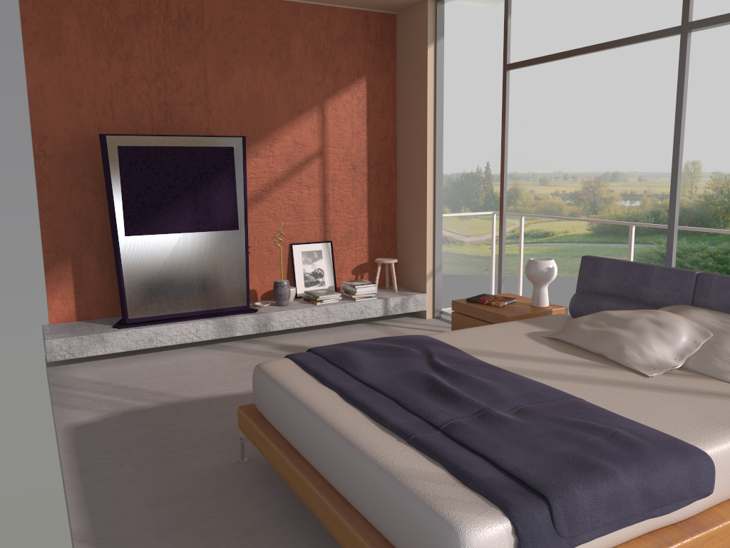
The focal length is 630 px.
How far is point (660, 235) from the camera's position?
21908mm

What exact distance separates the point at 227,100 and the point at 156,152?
0.97 metres

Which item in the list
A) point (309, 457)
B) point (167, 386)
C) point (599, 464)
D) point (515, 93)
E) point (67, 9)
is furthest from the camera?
point (515, 93)

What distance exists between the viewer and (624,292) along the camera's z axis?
156 inches

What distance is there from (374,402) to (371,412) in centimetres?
12

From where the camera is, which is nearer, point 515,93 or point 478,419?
point 478,419

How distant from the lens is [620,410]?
2.57 metres

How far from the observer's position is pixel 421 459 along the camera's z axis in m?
2.16

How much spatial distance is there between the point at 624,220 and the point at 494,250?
55.9 feet

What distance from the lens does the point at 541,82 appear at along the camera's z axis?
2183 cm

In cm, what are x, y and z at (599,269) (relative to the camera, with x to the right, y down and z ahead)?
(154, -3, 414)

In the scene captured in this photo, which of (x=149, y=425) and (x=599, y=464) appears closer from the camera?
(x=599, y=464)

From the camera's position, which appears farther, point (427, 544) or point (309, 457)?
point (309, 457)

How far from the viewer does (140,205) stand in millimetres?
5236

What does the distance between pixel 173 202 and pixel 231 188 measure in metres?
0.52

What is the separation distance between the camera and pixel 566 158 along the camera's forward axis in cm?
2209

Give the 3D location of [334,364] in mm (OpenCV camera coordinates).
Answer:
(-153, 458, 3187)

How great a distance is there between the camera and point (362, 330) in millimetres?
6191

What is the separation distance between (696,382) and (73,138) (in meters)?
4.93

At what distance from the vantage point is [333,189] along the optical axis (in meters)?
6.53

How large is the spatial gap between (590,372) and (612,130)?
68.0ft

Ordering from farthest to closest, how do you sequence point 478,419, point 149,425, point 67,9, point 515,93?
point 515,93
point 67,9
point 149,425
point 478,419

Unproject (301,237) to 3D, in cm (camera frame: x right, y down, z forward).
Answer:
(-64, -37, 643)
